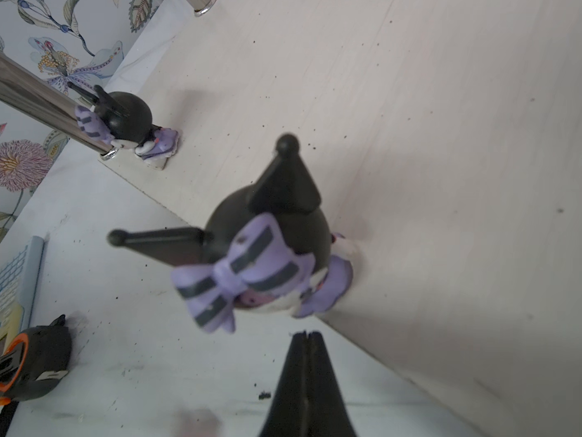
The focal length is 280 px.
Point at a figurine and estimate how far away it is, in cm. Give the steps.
Pixel: (118, 123)
Opposite edges: (102, 142), (138, 97)
Apparent span = √((138 − 102)² + (142 − 97)²) = 58 px
True span ≈ 3.3 cm
Distance from the camera = focal length × true span / apparent span = 280 × 3.3 / 58 = 15.9 cm
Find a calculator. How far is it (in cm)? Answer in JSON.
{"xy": [8, 311], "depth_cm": 32.3}
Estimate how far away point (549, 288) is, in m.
0.08
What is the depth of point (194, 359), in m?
0.20
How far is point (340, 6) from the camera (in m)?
0.17
